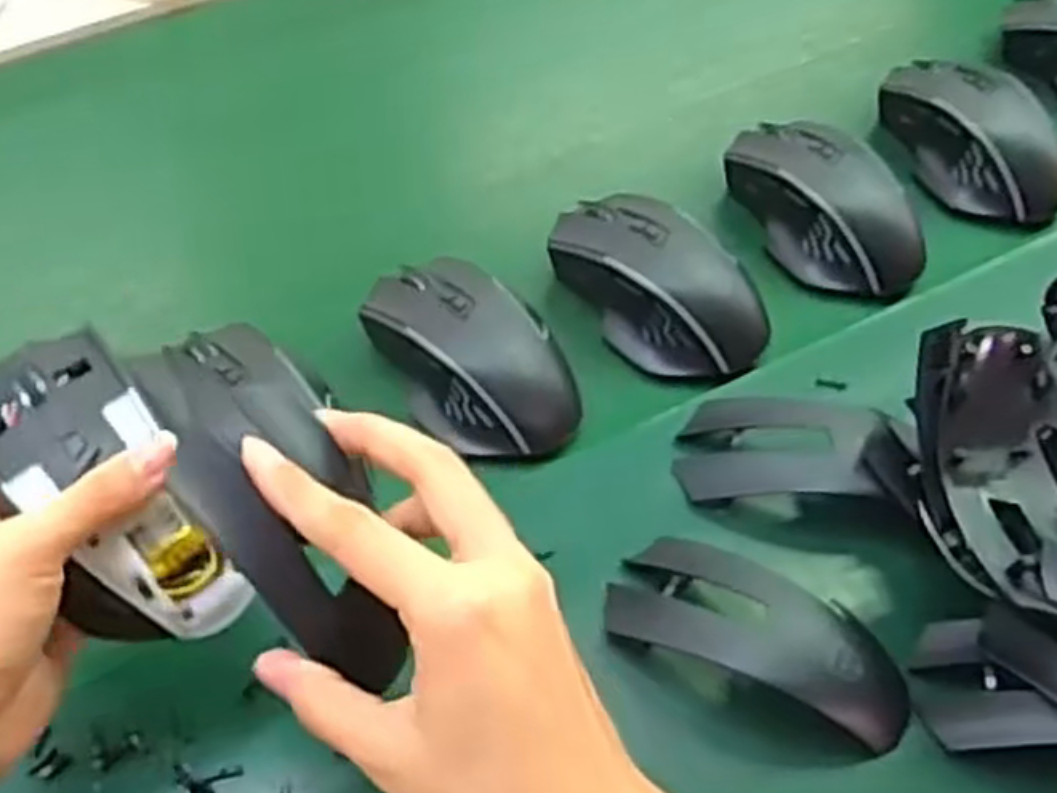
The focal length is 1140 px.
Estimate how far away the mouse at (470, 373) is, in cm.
52.1
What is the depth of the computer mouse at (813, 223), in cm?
58.0
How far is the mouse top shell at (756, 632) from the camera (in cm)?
44.3
